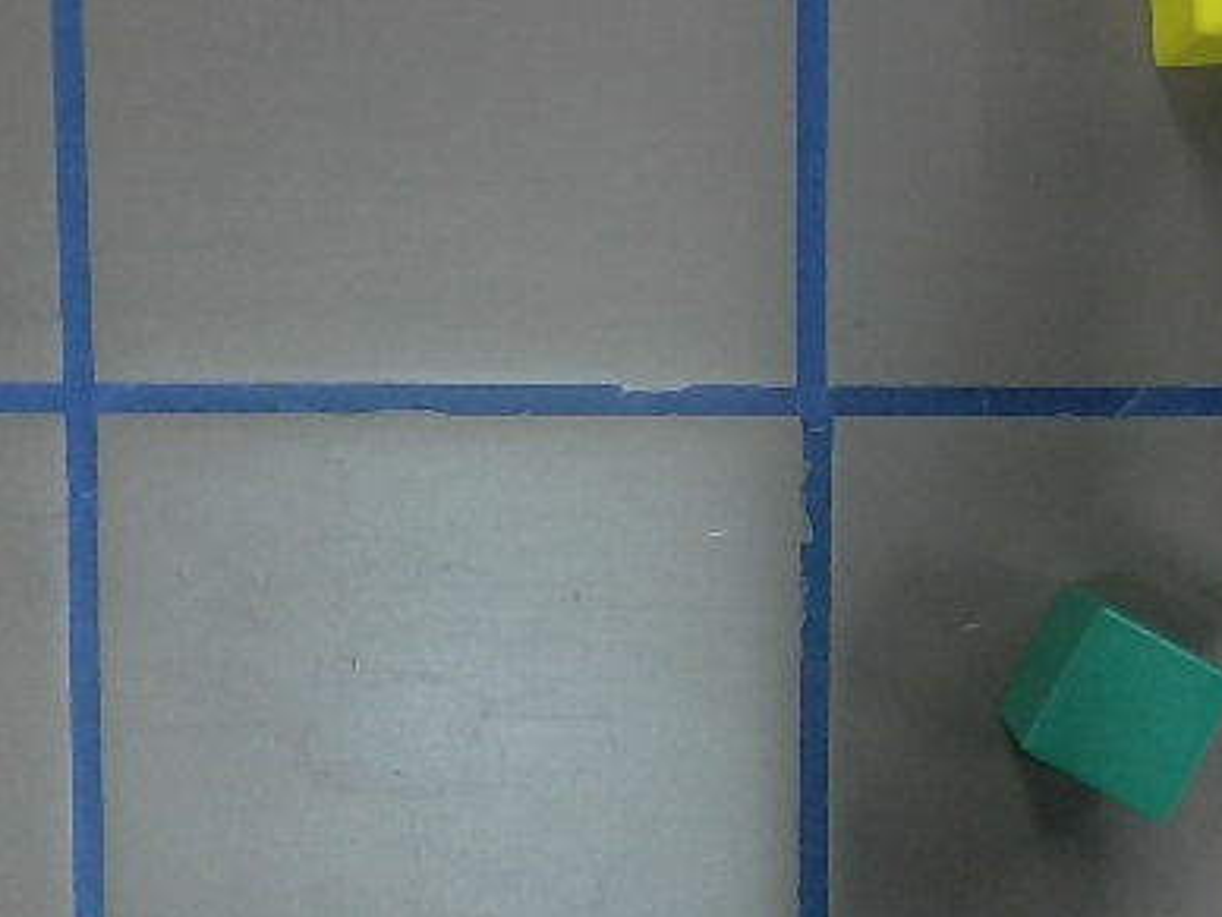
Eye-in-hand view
Q1. What's the minimum gripper opening that fits around the green block seen at (1113, 704)?
A1. ~61 mm

Q2. From the camera, how far is the green block seen at (1113, 704)?
A2. ~428 mm

